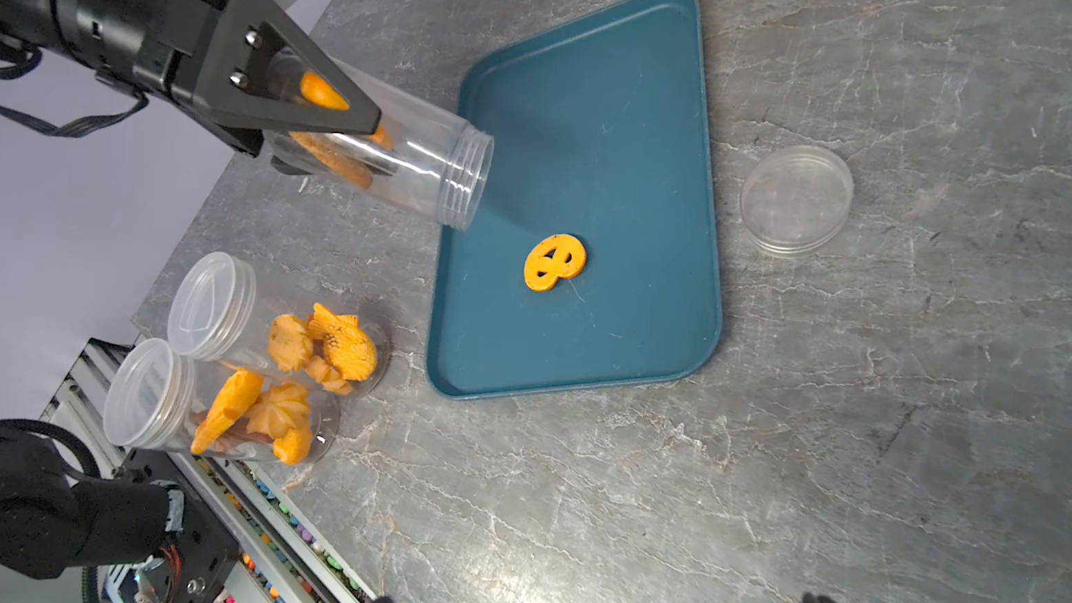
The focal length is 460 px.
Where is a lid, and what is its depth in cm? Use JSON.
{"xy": [796, 192], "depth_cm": 29.6}
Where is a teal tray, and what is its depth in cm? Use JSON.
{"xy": [590, 98], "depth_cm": 37.9}
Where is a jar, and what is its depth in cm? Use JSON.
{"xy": [166, 386], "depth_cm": 27.6}
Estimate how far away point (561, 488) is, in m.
0.297
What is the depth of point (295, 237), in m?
0.477
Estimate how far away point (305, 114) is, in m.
0.242
